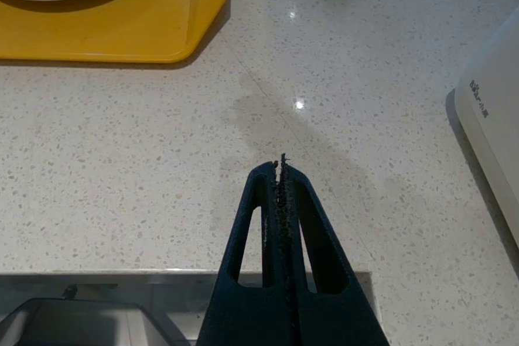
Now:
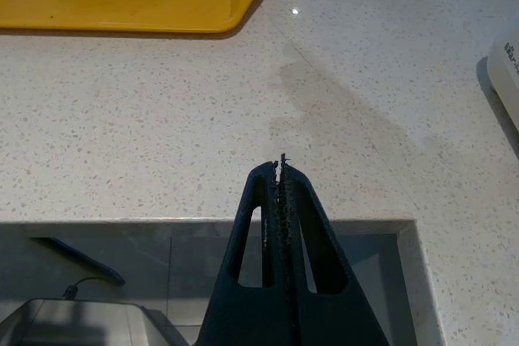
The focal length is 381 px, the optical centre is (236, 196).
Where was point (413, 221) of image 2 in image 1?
[368, 273]
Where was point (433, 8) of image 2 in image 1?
[403, 34]
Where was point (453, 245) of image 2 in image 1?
[409, 301]
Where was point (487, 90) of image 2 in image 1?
[456, 125]
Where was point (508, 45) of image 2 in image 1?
[473, 83]
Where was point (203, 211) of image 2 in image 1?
[141, 262]
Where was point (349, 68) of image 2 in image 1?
[309, 101]
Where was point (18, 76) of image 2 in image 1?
out of view
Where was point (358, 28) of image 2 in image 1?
[322, 56]
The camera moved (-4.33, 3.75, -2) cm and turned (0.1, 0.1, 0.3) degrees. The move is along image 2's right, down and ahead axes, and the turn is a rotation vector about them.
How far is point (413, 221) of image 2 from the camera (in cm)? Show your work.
Same point in image 1: (368, 273)
Lens distortion: small
Corrected for the turn = (368, 273) rotated by (-0.1, -0.1, -0.3) degrees = (368, 273)
Parallax in y = 273 − 221 = 52 px
Pixels from centre = 273 − 196 = 77 px
Depth = (focal length × move down − pixels from centre × move ahead) / parallax = (381 × 3.75 − 77 × (-2)) / 52 = (1428.75 − (-154)) / 52 = 1582.75 / 52 = 30.4 cm
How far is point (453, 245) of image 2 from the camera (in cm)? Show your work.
Same point in image 1: (409, 301)
Lens distortion: small
Corrected for the turn = (409, 301) rotated by (-0.1, -0.1, -0.3) degrees = (409, 301)
Parallax in y = 301 − 245 = 56 px
Pixels from centre = 301 − 196 = 105 px
Depth = (focal length × move down − pixels from centre × move ahead) / parallax = (381 × 3.75 − 105 × (-2)) / 56 = (1428.75 − (-210)) / 56 = 1638.75 / 56 = 29.3 cm
